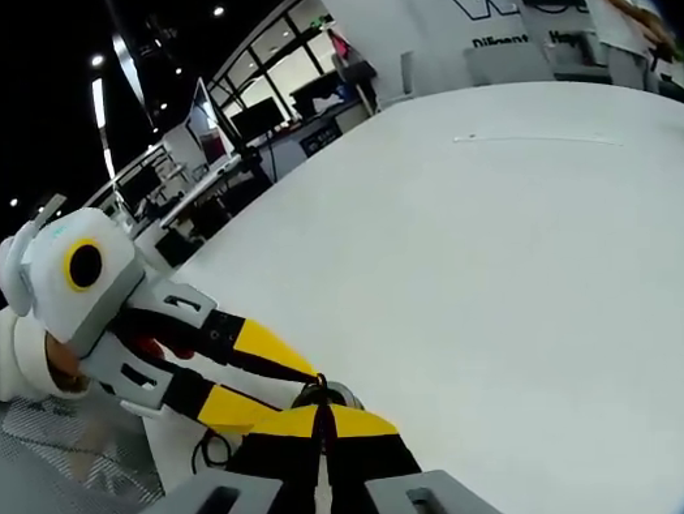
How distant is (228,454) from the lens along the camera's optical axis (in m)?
0.145

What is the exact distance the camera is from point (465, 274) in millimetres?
183

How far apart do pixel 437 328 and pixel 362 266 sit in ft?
0.322

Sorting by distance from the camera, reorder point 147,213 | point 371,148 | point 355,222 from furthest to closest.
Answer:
point 147,213, point 371,148, point 355,222

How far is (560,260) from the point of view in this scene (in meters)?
0.147

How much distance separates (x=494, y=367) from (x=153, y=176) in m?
3.314

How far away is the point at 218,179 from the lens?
1.960 ft

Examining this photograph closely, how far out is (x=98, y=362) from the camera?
98mm

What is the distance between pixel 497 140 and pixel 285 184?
1.486 feet

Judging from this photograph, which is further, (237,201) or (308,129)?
(237,201)

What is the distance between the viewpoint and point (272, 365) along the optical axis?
5.05 inches

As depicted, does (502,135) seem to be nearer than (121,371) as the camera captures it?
No

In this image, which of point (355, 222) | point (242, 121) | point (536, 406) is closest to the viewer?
point (536, 406)

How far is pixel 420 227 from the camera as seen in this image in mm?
249

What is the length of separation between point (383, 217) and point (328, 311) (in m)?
0.125

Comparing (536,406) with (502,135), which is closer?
(536,406)

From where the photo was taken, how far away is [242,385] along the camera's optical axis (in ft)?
0.636

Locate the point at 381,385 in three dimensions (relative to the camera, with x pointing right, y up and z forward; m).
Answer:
(0.024, -0.075, 0.150)

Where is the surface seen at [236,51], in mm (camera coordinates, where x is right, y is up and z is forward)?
(-1384, 2850, 2815)

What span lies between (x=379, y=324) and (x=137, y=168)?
15.449ft

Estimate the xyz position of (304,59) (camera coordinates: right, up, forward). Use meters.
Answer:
(-0.422, 2.447, 2.754)

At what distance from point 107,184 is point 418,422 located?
16.004ft

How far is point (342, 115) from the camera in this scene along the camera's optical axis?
201.8 centimetres
